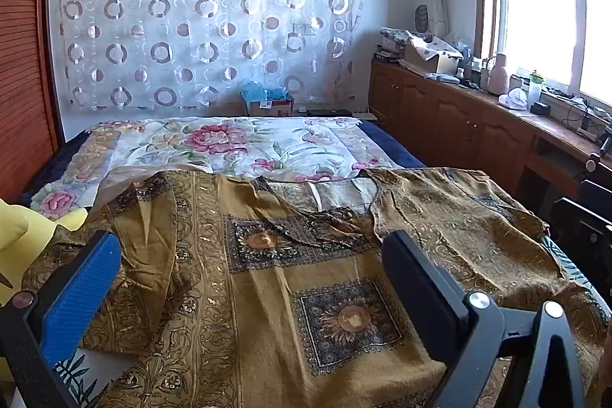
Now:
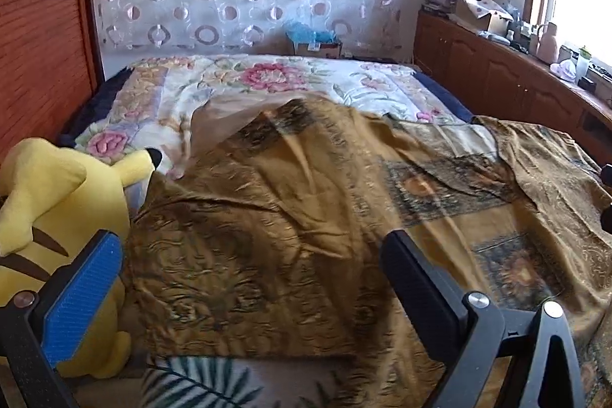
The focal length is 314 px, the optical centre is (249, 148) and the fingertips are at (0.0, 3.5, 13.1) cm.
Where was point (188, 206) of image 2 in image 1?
[60, 247]
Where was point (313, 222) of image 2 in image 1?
[139, 264]
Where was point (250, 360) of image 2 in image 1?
[86, 349]
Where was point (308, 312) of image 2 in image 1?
[125, 324]
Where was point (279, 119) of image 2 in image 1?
[143, 188]
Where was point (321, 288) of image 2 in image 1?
[137, 310]
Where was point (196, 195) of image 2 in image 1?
[68, 241]
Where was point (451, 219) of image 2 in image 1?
[282, 268]
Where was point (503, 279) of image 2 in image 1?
[322, 324]
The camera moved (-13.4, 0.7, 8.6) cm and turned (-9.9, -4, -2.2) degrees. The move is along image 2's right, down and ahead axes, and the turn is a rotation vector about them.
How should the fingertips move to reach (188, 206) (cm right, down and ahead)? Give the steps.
In image 1: (60, 247)
Lens distortion: too large to triangulate
Depth by eye ≈ 20.9 cm
Right of the camera = (x - centre x) · depth / focal length = (188 - 249) · 20.9 / 314 = -4.1 cm
Down from the camera = (y - centre y) · depth / focal length = (206 - 148) · 20.9 / 314 = 3.9 cm
From the fingertips = (right, down, depth) - fingertips = (-4.1, 3.9, 20.9) - (0.0, 3.5, 13.1) = (-4.1, 0.4, 7.8) cm
Would the fingertips close on that exact spot? no
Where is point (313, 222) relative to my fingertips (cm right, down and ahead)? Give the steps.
In image 1: (139, 264)
Lens distortion: too large to triangulate
Depth by eye ≈ 21.1 cm
Right of the camera ≈ 4.5 cm
Down from the camera ≈ 5.1 cm
From the fingertips = (right, down, depth) - fingertips = (4.5, 5.1, 21.1) - (0.0, 3.5, 13.1) = (4.5, 1.6, 8.0) cm
Would the fingertips close on that exact spot? no
